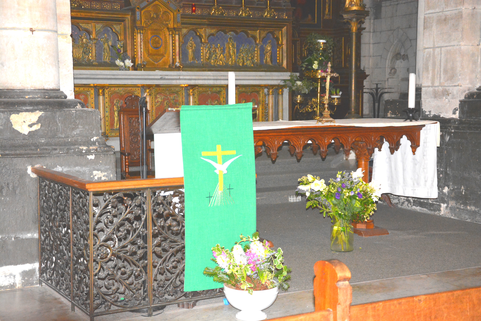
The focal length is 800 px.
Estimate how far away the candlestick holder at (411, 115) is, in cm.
728.2
